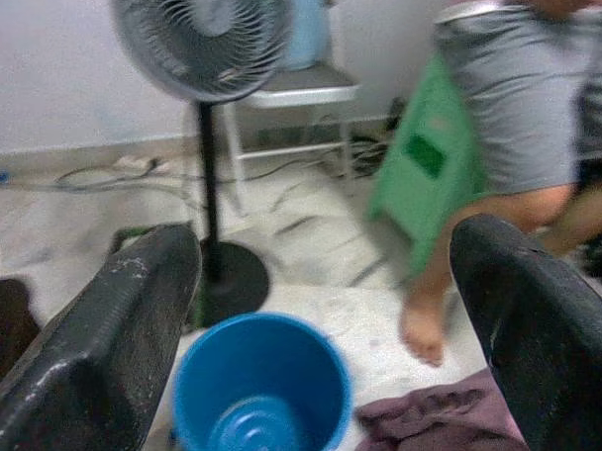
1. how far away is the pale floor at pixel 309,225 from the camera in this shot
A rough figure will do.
It's roughly 127 cm from the lens.
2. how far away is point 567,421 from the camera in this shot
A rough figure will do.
It's roughly 6 cm from the lens.
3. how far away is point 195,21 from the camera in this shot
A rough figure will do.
It's roughly 57 cm from the lens.
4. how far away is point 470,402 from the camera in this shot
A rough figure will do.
It's roughly 56 cm from the lens.
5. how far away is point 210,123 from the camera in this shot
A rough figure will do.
It's roughly 78 cm from the lens.
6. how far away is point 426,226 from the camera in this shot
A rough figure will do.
It's roughly 108 cm from the lens.
